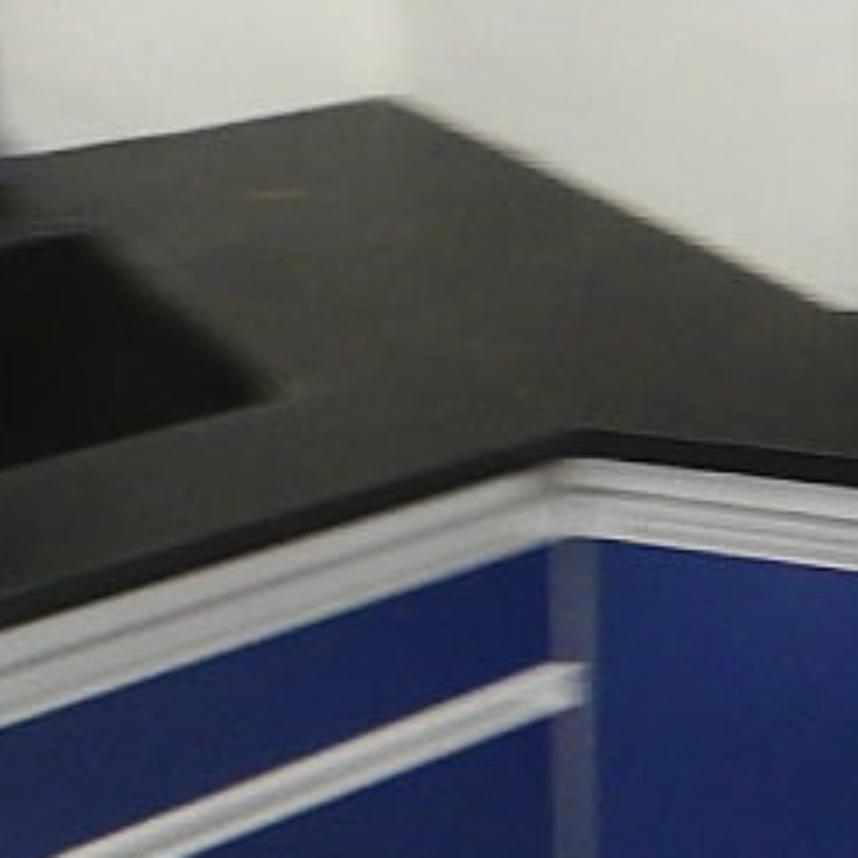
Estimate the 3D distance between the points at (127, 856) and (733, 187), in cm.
65.3
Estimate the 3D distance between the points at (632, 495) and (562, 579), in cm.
8.7
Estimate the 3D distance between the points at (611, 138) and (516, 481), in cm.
35.5
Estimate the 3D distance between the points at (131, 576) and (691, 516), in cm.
38.3
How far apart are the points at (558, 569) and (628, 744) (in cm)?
15.7
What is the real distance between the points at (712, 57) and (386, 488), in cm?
41.3
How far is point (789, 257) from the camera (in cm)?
134.3
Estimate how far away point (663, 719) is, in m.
1.274
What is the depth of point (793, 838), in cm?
130.1
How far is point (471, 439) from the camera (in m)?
1.163
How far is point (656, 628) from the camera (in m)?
1.237
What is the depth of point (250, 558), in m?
1.131
